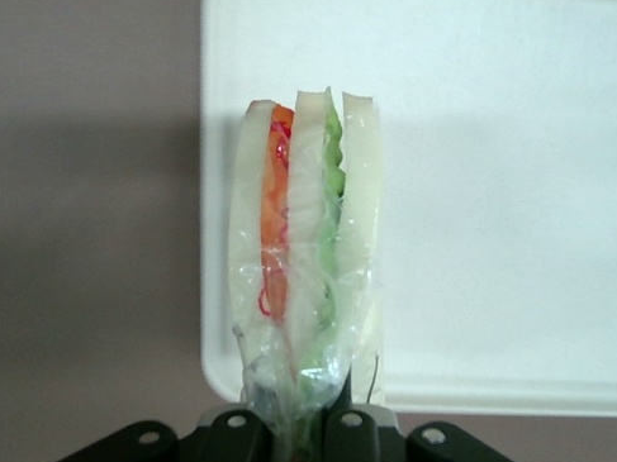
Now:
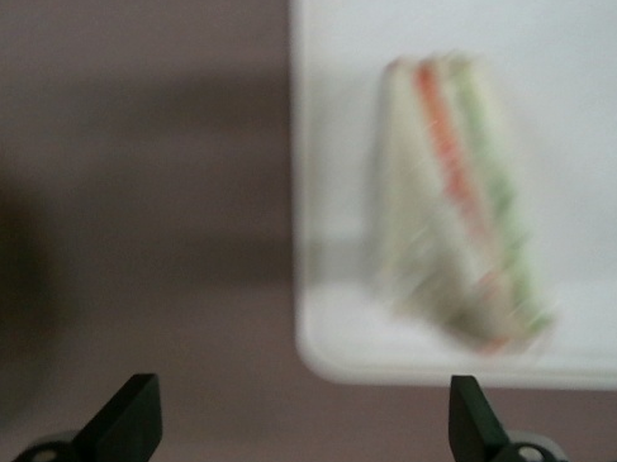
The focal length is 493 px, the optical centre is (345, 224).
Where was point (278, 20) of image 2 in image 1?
[186, 44]
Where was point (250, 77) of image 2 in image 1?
[156, 97]
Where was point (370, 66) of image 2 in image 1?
[276, 93]
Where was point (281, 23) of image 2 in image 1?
[190, 46]
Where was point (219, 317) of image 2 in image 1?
[116, 343]
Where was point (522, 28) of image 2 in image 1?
[420, 66]
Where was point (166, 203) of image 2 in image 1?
[63, 220]
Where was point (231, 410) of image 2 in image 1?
hidden
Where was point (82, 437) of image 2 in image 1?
on the gripper
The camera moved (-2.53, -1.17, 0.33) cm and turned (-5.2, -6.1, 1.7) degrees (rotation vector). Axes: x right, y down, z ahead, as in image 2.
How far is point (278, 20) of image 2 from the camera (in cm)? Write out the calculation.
In image 1: (186, 44)
Lens distortion: small
Without the rotation = (186, 44) rotated by (5.2, 6.1, -1.7) degrees = (232, 2)
Shift in x = 232 - 278 = -46 px
Pixels from centre = 232 - 345 = -113 px
Depth = (focal length * move right - pixels from centre * move ahead) / shift = (493 * (-2.53) - (-113) * 0.33) / (-46) = (-1247.29 - (-37.29)) / (-46) = -1210 / (-46) = 26.3 cm
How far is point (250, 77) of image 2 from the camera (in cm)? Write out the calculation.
In image 1: (156, 97)
Lens distortion: small
Without the rotation = (156, 97) rotated by (5.2, 6.1, -1.7) degrees = (206, 58)
Shift in x = 206 - 250 = -44 px
Pixels from centre = 206 - 345 = -139 px
Depth = (focal length * move right - pixels from centre * move ahead) / shift = (493 * (-2.53) - (-139) * 0.33) / (-44) = (-1247.29 - (-45.87)) / (-44) = -1201.42 / (-44) = 27.3 cm
